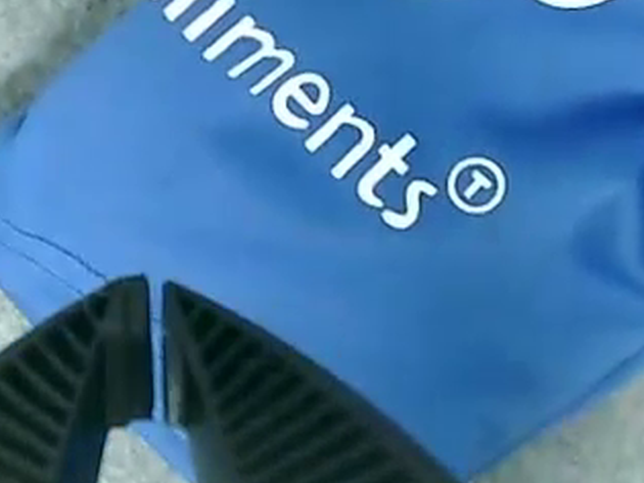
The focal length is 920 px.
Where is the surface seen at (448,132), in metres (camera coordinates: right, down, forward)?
(0.028, -0.025, 0.211)

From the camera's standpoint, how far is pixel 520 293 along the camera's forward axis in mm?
222

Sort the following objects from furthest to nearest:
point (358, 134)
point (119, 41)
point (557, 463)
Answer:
point (557, 463)
point (358, 134)
point (119, 41)

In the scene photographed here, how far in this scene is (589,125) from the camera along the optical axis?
21.2cm

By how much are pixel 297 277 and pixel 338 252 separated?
1.1cm

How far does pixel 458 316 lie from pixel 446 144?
41 millimetres

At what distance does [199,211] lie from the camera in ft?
0.689

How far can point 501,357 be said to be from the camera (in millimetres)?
227

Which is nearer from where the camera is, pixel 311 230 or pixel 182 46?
pixel 182 46

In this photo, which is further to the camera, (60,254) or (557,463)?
(557,463)

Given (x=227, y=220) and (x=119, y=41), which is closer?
(x=119, y=41)

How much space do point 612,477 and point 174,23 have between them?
0.167m

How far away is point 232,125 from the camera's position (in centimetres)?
20.2

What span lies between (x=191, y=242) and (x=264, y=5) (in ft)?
0.190

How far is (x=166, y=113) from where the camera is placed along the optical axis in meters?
0.197

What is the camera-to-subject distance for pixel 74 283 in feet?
0.709

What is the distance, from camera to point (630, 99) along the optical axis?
0.212m

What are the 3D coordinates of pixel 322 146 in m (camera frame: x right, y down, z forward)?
(0.000, -0.021, 0.209)

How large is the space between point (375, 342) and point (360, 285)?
0.57 inches

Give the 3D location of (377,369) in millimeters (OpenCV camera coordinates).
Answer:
(13, 30, 226)

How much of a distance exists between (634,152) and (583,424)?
0.078 m

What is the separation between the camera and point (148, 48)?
189mm

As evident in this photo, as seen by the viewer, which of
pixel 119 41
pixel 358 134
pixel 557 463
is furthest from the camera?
pixel 557 463
